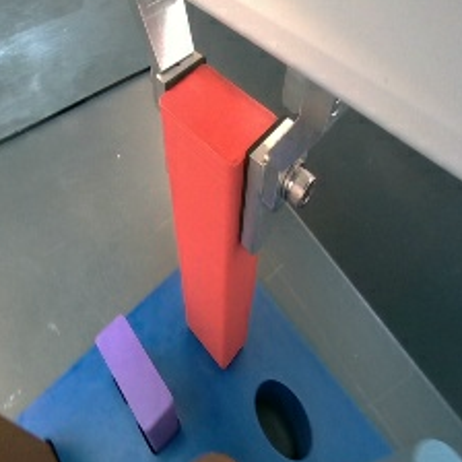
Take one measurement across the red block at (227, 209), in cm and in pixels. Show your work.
True size ≈ 14.7 cm
Edge pixels: (213, 71), (241, 344)
Apparent size = √((241 − 213)² + (344 − 71)²) = 274 px
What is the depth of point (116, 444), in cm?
21.5
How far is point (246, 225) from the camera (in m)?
0.13
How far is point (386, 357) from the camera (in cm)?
29.3
